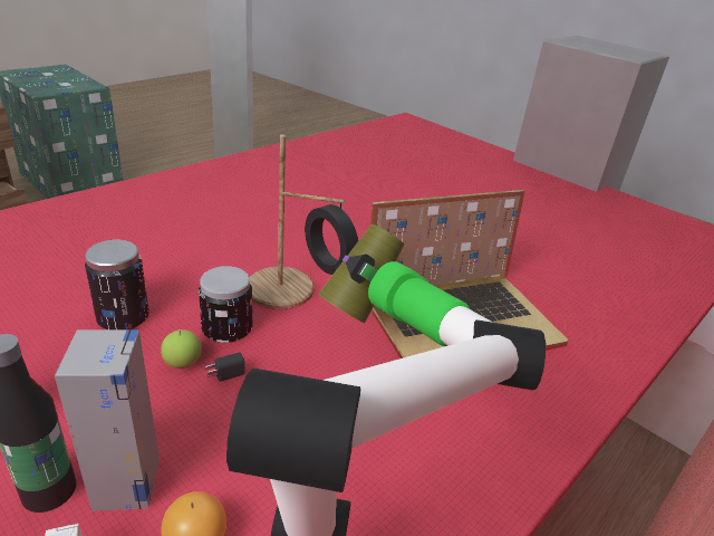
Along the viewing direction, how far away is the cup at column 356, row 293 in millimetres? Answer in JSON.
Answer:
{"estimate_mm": 694}
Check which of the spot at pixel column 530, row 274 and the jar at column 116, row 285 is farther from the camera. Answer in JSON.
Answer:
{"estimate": "spot at pixel column 530, row 274"}
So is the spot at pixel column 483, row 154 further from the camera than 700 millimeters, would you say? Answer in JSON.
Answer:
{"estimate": true}
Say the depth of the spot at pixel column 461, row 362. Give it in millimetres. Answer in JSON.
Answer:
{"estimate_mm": 430}
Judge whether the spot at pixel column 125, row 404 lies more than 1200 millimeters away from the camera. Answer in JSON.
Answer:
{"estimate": false}
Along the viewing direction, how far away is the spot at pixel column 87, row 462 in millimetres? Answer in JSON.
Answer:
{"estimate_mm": 611}
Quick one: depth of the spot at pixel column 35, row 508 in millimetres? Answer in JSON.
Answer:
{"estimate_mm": 645}
